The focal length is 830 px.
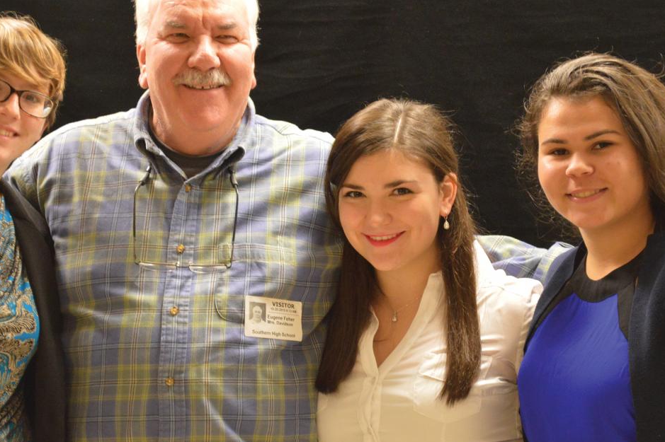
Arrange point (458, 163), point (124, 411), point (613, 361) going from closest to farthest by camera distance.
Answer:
point (613, 361) → point (124, 411) → point (458, 163)

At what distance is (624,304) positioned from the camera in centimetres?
197

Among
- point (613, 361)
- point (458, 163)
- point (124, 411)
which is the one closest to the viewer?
point (613, 361)

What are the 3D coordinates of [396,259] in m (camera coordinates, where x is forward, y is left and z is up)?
(2.38, -0.18, -0.11)

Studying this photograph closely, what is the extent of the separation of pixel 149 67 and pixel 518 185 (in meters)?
1.39

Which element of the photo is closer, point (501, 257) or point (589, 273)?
point (589, 273)

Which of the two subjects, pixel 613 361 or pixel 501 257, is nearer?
pixel 613 361

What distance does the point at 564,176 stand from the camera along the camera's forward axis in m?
2.05

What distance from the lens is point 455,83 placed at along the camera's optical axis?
9.90 ft

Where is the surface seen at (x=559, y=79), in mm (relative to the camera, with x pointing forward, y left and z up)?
(2100, -568, 355)

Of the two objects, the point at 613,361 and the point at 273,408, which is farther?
the point at 273,408

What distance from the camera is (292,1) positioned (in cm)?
306

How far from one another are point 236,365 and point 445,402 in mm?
596

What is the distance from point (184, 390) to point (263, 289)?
0.36 m

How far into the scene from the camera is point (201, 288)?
7.89 feet

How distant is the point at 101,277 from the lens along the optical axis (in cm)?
244

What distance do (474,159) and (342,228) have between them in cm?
76

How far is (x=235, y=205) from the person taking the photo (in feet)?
8.23

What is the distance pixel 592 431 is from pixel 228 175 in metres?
1.27

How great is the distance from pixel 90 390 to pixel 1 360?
30 cm

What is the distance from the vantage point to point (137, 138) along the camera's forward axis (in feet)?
8.45

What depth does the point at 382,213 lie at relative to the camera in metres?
2.35

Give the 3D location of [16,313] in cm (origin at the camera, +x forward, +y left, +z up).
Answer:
(220, 84, -25)
